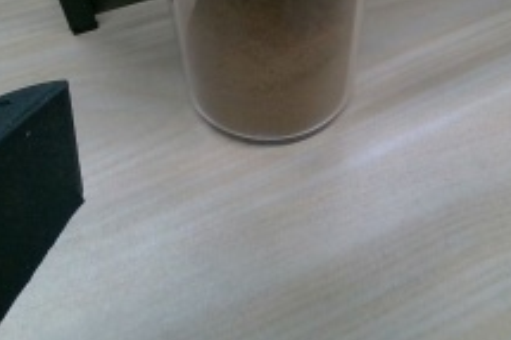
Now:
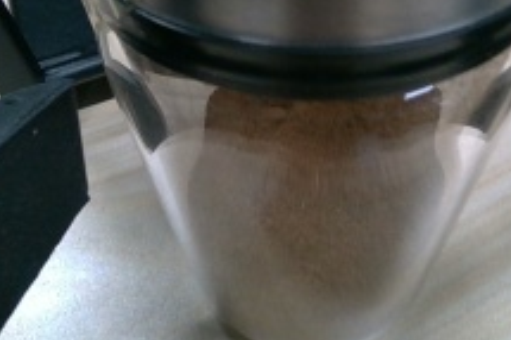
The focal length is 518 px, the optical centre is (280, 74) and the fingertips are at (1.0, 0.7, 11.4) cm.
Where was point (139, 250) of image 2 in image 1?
[152, 93]
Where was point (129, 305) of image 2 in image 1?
[146, 124]
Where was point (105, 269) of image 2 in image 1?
[128, 103]
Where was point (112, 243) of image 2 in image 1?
[134, 89]
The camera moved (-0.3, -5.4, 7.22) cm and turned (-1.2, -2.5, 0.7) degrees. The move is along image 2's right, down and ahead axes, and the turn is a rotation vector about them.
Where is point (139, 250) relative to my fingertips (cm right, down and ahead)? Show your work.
In image 1: (152, 93)
Lens distortion: small
With the camera's turn undone = (152, 93) rotated by (1.2, 2.5, -0.7) degrees = (176, 83)
Shift in y = 83 - 250 = -167 px
Pixels from centre = 83 - 74 = 9 px
Depth = (focal length × move down - pixels from centre × move ahead) / shift = (518 × (-5.4) - 9 × 7.22) / (-167) = (-2797.2 - 64.98) / (-167) = -2862.18 / (-167) = 17.1 cm
Right of the camera = (x - centre x) × depth / focal length = (139 - 280) × 17.1 / 518 = -4.7 cm
Down from the camera = (y - centre y) × depth / focal length = (250 - 74) × 17.1 / 518 = 5.8 cm
Offset = (right, down, depth) - fingertips = (-4.7, 5.8, 17.1) - (1.0, 0.7, 11.4) = (-5.7, 5.1, 5.7) cm
Would the fingertips close on that exact spot? no
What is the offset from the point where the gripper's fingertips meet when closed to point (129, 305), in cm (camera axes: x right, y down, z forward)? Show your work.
In image 1: (146, 124)
Lens distortion: small
With the camera's turn undone = (146, 124) rotated by (1.2, 2.5, -0.7) degrees = (171, 114)
Shift in y = 114 - 305 = -191 px
Pixels from centre = 114 - 74 = 40 px
Depth = (focal length × move down - pixels from centre × move ahead) / shift = (518 × (-5.4) - 40 × 7.22) / (-191) = (-2797.2 - 288.8) / (-191) = -3086 / (-191) = 16.2 cm
Right of the camera = (x - centre x) × depth / focal length = (129 - 280) × 16.2 / 518 = -4.7 cm
Down from the camera = (y - centre y) × depth / focal length = (305 - 74) × 16.2 / 518 = 7.2 cm
Offset = (right, down, depth) - fingertips = (-4.7, 7.2, 16.2) - (1.0, 0.7, 11.4) = (-5.7, 6.5, 4.8) cm
Would the fingertips close on that exact spot? no
